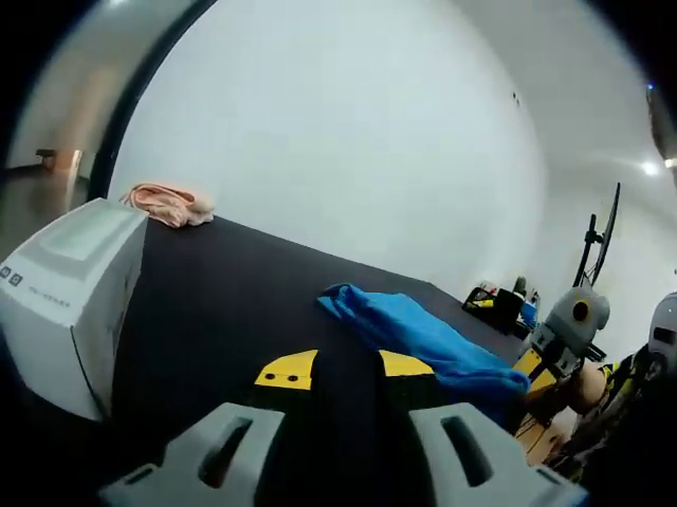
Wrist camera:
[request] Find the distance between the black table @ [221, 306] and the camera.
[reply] Approximately 7.8 inches.
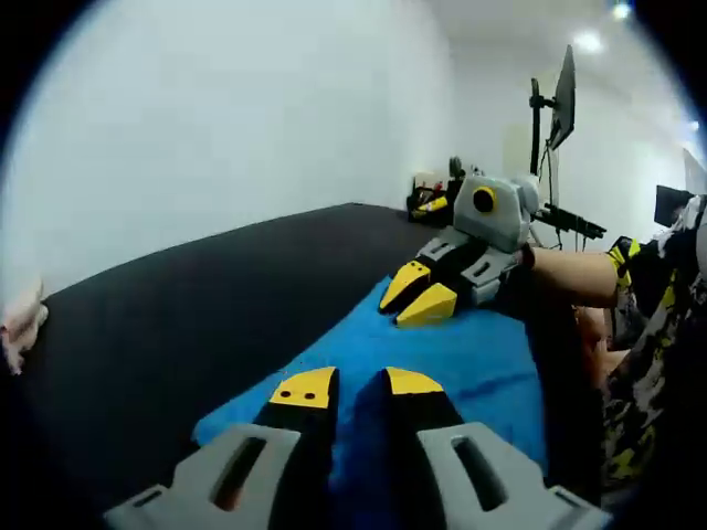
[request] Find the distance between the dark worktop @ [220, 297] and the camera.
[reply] Approximately 9.2 inches.
